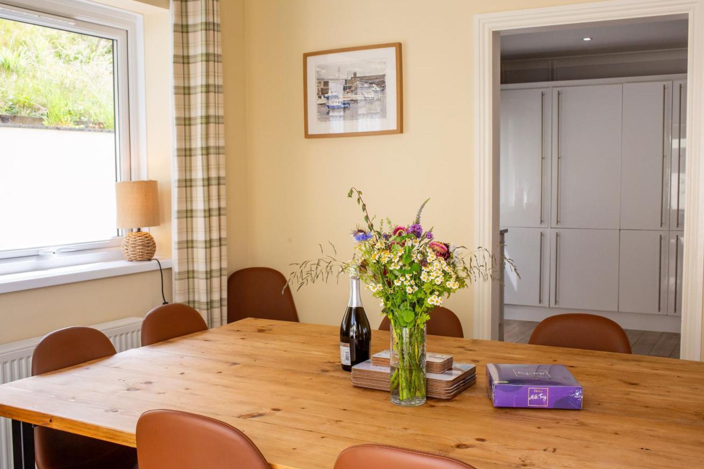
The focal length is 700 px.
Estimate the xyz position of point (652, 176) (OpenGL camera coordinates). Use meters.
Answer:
(2.56, 0.50, -6.05)

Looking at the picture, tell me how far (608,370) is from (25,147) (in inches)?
105

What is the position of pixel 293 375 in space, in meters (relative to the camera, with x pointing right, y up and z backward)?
(-0.18, -0.44, -2.15)

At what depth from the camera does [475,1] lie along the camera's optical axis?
3.56 meters

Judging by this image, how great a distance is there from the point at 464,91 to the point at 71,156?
2012 millimetres

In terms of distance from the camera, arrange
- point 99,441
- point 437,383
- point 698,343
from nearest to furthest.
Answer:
point 437,383 < point 99,441 < point 698,343

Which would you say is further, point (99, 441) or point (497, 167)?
point (497, 167)

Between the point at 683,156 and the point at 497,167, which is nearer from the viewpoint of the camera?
the point at 497,167

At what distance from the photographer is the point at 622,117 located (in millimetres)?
6124

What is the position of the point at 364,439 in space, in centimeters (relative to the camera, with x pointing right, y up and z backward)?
(3, -47, -161)

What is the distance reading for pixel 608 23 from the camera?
3390 mm

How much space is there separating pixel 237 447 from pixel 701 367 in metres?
1.54

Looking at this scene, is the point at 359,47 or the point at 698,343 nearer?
the point at 698,343

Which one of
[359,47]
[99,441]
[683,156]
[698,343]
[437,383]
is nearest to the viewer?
[437,383]

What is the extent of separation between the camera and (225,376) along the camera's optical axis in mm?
2149

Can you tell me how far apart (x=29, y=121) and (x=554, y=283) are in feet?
15.6

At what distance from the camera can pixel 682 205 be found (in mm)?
5951

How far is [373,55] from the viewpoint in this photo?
3.82 meters

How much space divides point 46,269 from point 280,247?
1.38m

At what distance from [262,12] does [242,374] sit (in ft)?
8.69

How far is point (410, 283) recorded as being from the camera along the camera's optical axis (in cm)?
176

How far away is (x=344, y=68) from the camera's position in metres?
3.91

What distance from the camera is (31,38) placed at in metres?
3.24
